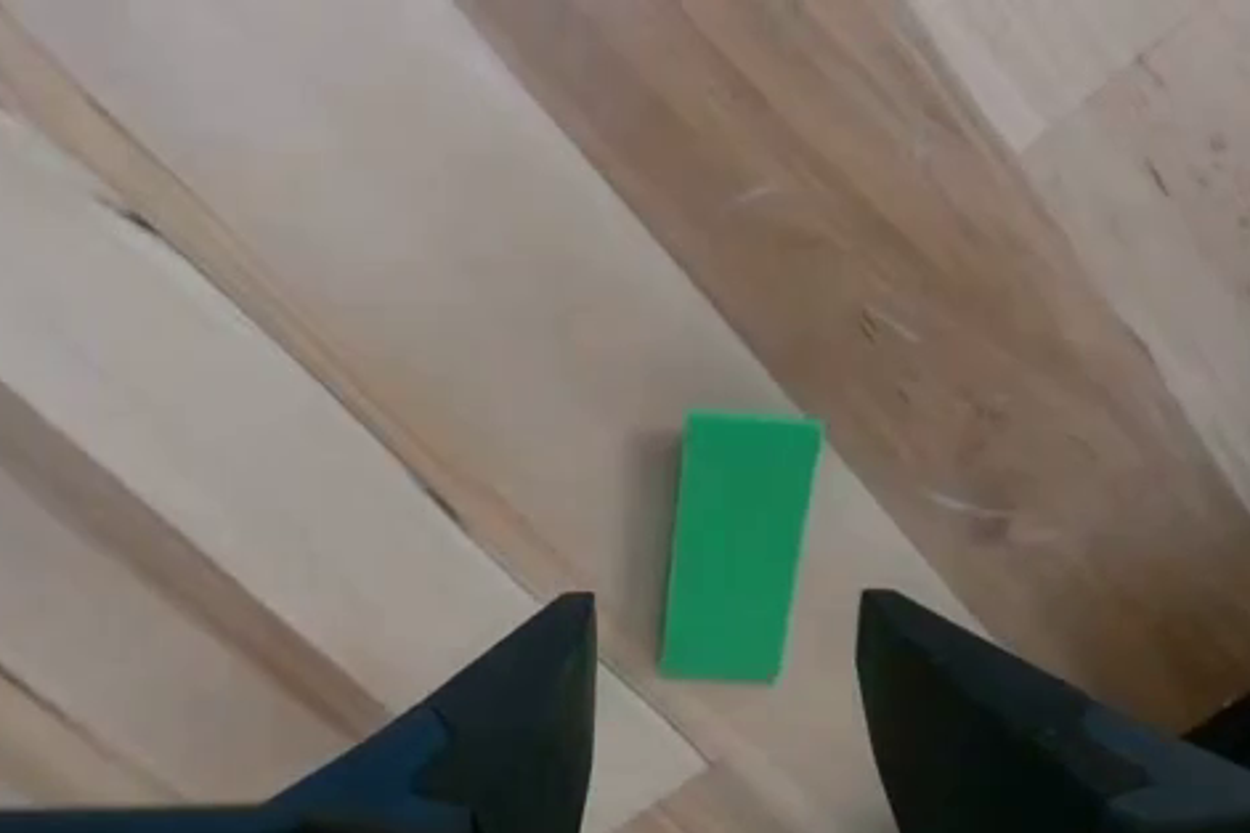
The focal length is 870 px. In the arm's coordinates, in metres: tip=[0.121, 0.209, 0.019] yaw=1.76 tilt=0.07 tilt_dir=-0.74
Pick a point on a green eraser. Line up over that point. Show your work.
Green eraser: at (749, 452)
Where the gripper would land: (736, 532)
Gap right in the picture: about 0.001 m
Gap up in the picture: about 0.013 m
Picture right, in the arm's axes = (cos(yaw), sin(yaw)) = (cos(1.76), sin(1.76)) = (-0.188, 0.982)
Picture up, in the arm's axes = (-sin(yaw), cos(yaw)) = (-0.982, -0.188)
Move = gap right * picture right + gap up * picture up = 0.001 * (-0.188, 0.982) + 0.013 * (-0.982, -0.188) = (-0.013, -0.001) m
New position = tip + move = (0.121, 0.209) + (-0.013, -0.001) = (0.108, 0.208) m
Distance to move = sqrt((-0.013)^2 + (-0.001)^2) = 0.013 m
Lined up before moving (within 0.02 m)? 0.013 < 0.02, so yes
